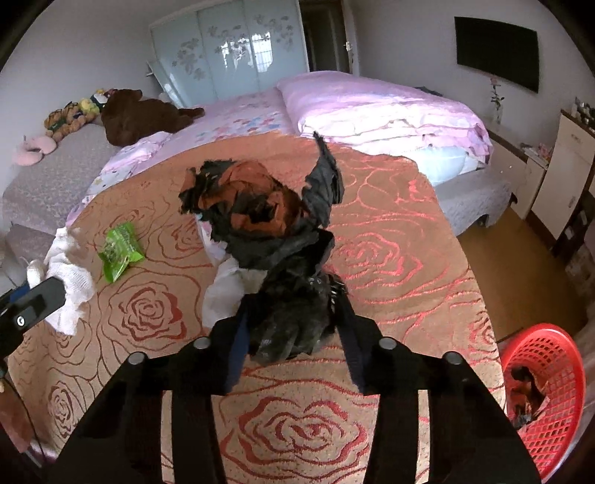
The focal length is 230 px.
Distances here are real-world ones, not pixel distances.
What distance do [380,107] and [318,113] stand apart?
8.01 inches

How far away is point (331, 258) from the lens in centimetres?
17.2

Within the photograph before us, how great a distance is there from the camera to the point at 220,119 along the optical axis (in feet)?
3.73

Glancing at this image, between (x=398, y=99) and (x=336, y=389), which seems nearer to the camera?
(x=336, y=389)

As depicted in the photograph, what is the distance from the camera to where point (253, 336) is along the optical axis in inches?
3.91

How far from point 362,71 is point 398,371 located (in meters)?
4.35

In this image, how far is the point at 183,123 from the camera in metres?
1.22

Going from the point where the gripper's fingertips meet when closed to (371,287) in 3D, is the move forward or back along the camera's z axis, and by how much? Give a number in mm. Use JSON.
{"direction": "forward", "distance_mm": 21}

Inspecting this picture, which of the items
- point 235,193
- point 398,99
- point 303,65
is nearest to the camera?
point 235,193

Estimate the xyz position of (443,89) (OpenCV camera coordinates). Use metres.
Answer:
(1.509, -1.582, 1.557)

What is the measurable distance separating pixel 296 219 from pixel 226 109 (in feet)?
5.41

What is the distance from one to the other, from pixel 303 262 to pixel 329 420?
8.7 cm

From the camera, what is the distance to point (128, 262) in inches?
7.14

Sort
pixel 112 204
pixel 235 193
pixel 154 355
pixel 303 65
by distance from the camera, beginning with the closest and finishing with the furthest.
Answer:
1. pixel 235 193
2. pixel 154 355
3. pixel 112 204
4. pixel 303 65

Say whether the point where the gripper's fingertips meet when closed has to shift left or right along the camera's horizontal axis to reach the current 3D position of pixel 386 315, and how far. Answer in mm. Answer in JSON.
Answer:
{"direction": "right", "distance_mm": 57}

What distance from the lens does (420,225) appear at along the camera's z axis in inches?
7.28

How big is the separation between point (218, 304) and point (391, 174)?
0.23 metres

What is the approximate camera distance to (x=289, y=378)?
0.12 m

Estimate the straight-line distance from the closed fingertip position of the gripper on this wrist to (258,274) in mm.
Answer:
30

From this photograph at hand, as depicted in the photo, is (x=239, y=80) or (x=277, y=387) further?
(x=239, y=80)

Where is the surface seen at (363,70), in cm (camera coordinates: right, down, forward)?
(115.7, -294.2, 291.6)

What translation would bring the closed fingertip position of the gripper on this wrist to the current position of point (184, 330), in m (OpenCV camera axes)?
(-0.080, 0.024, 0.011)

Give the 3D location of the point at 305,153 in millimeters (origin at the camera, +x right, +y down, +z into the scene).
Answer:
(16, -138, 325)

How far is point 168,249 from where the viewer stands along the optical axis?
0.20 m

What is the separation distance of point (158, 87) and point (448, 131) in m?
3.40

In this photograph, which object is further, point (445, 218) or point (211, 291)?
point (445, 218)

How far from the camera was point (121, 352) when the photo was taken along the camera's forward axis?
127mm
